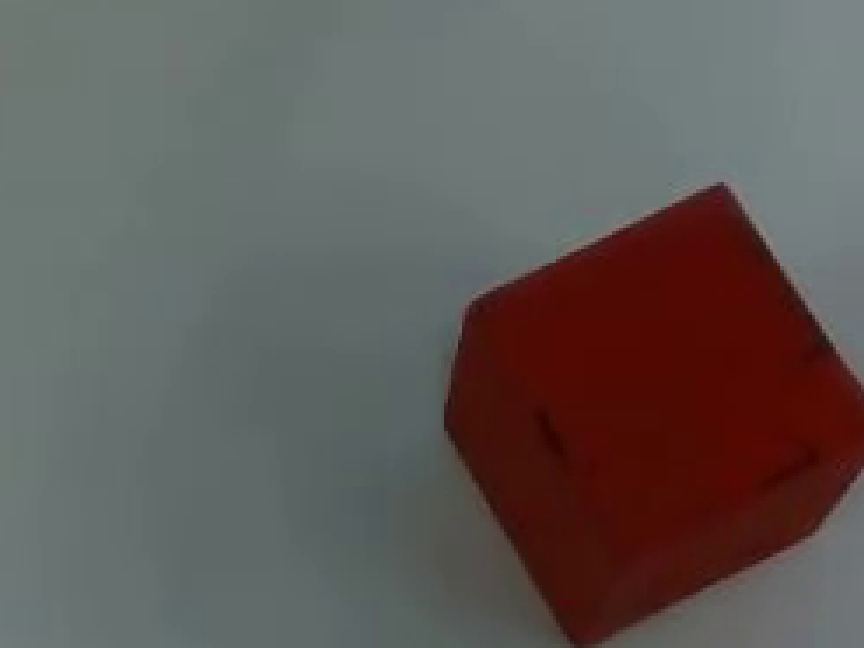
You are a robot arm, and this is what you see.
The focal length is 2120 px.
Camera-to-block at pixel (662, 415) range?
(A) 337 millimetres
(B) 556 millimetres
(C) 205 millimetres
A
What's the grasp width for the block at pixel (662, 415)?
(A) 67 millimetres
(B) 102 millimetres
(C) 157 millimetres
A
